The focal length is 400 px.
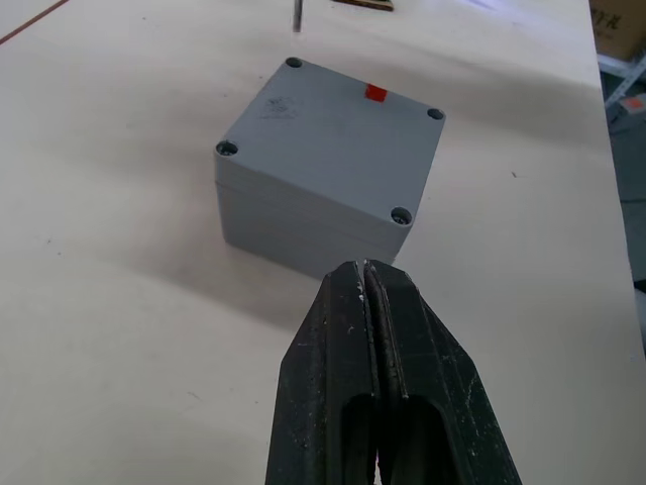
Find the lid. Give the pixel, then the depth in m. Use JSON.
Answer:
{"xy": [333, 132], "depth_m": 0.156}

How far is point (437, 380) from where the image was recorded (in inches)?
2.36

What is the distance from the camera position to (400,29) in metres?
0.312

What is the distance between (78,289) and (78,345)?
0.023 m

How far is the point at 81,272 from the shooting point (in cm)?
16.2

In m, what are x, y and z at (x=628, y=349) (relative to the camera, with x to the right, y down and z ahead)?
(0.146, 0.051, 0.187)

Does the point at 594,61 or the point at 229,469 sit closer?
the point at 229,469

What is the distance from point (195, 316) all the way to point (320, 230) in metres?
0.062

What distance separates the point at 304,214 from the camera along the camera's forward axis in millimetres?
149

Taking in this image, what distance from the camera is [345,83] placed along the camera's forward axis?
0.176m

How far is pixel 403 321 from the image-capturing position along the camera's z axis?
0.069 meters

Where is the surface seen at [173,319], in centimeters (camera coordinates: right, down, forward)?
(-6.0, 3.1, 15.8)

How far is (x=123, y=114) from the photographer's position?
21.3cm

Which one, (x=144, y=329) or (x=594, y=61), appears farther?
(x=594, y=61)

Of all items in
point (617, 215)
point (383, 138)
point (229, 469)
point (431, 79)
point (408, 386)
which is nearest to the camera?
point (408, 386)

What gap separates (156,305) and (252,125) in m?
0.081

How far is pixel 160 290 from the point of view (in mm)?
164

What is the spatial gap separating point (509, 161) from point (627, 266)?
0.088 meters
